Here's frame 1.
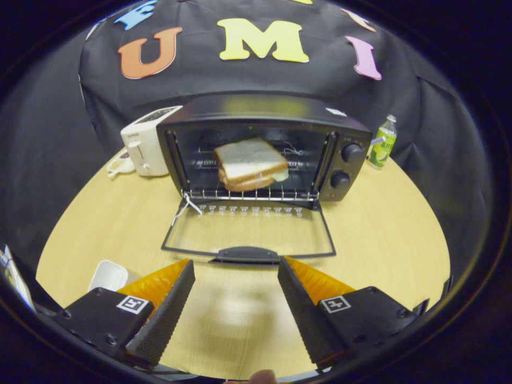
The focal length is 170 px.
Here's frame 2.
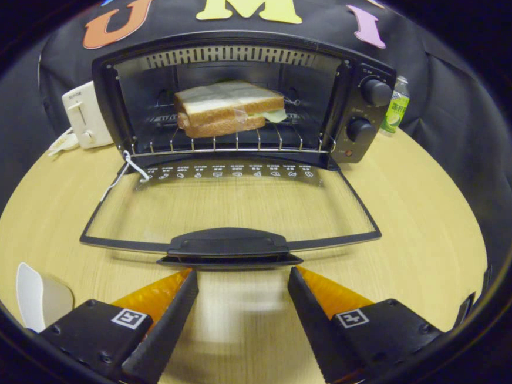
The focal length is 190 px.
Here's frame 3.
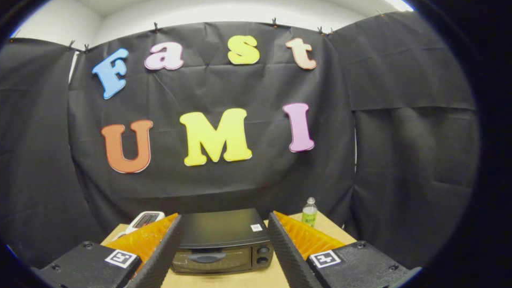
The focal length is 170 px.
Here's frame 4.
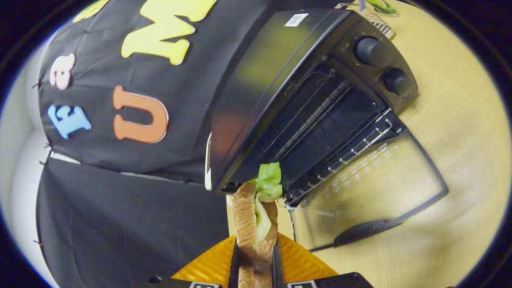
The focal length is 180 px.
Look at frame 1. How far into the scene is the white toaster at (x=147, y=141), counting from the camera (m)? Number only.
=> 0.306
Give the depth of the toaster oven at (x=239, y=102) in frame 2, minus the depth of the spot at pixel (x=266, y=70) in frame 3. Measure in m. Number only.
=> -0.826
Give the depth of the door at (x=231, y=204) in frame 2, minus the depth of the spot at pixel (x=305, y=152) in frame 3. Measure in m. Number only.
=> -0.823
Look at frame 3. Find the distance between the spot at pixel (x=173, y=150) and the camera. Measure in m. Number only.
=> 0.814
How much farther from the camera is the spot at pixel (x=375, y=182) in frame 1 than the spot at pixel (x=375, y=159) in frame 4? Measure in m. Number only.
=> 0.169
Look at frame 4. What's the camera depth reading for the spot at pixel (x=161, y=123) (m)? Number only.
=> 0.676
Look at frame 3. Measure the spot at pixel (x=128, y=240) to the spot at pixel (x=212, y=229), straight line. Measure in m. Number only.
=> 0.496
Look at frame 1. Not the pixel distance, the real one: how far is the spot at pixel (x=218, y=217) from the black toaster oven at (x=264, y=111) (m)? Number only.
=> 0.222
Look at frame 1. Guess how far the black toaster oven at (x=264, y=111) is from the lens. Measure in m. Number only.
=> 0.223
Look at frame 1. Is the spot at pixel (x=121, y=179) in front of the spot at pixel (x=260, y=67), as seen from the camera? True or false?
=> true
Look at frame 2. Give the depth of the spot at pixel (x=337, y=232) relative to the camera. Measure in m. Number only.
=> 0.179
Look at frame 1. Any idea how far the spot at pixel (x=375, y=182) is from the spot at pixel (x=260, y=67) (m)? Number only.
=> 0.618
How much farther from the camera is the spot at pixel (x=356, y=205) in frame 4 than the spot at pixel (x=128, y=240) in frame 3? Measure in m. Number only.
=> 0.171
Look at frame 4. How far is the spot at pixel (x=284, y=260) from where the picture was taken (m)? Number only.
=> 0.082
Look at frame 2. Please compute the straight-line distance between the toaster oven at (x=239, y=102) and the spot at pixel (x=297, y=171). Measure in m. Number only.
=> 0.124
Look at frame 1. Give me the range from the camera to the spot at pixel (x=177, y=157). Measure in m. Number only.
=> 0.247
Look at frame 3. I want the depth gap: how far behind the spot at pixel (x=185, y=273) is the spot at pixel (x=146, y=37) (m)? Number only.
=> 0.378
